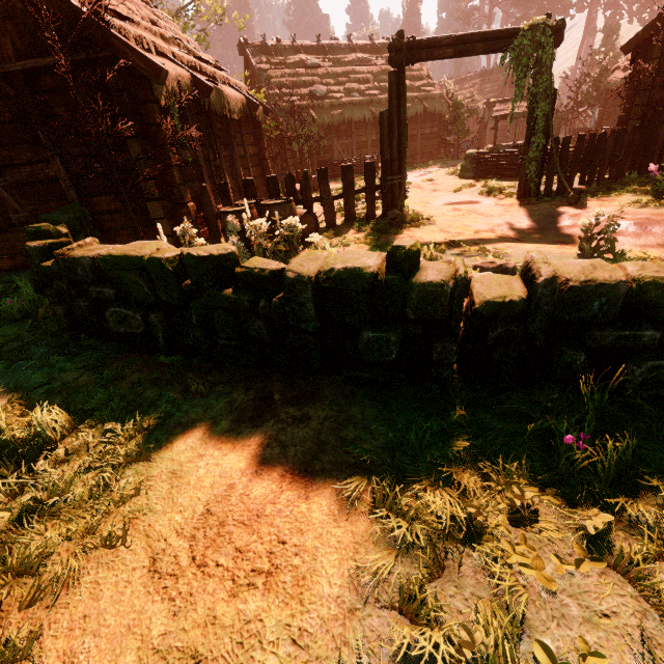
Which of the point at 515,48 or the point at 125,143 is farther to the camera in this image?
the point at 515,48

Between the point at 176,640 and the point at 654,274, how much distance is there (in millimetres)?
3239

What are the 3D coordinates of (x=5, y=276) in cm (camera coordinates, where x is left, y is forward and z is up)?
(762, 776, 130)

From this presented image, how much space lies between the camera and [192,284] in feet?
9.82

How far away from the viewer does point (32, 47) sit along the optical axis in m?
6.23

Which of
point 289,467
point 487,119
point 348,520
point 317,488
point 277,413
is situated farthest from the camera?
point 487,119

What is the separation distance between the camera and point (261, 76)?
770 inches

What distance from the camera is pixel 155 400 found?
2939 millimetres

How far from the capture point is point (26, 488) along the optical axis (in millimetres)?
2320

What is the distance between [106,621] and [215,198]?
943 cm

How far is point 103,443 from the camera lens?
8.11ft

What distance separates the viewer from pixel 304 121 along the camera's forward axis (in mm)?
19359

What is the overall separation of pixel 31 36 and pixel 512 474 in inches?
377

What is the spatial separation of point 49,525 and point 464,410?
9.20ft

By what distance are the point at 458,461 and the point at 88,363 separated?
382 cm

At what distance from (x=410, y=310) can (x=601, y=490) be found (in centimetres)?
146

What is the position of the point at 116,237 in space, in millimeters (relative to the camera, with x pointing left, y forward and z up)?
(4916, 7582, 2168)

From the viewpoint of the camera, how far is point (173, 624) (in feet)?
5.07

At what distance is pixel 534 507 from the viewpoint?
69.2 inches

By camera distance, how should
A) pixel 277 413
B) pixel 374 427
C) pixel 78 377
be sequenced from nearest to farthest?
pixel 374 427 < pixel 277 413 < pixel 78 377

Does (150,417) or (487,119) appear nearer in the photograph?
(150,417)

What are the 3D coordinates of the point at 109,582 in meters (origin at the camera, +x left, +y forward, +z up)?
(1.17, 1.74, -1.32)

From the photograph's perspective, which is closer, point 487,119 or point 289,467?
point 289,467
